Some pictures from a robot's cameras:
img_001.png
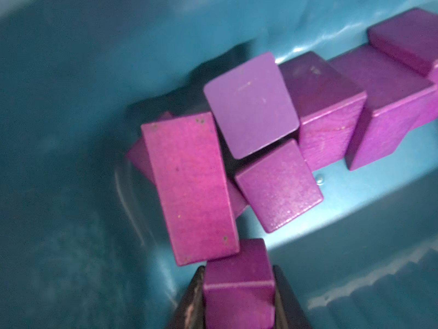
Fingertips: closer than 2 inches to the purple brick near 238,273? yes
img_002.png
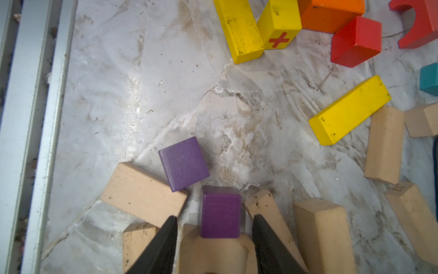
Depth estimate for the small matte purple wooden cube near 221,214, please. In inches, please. 4.5
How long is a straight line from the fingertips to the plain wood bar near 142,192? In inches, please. 2.5
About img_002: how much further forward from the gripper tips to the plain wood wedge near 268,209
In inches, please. 1.2
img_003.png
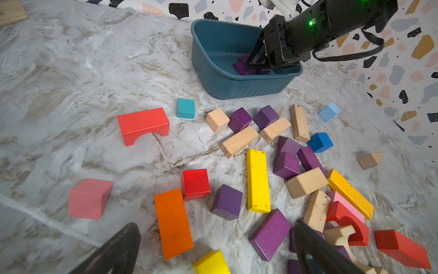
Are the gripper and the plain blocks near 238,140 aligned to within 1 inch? no
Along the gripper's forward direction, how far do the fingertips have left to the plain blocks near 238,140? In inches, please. 6.3
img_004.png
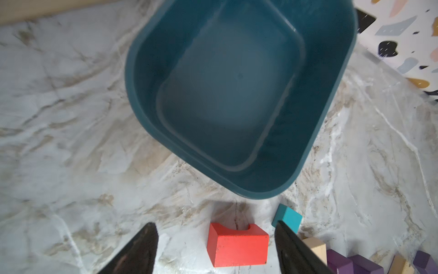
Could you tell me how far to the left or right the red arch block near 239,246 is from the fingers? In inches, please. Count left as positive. -0.9
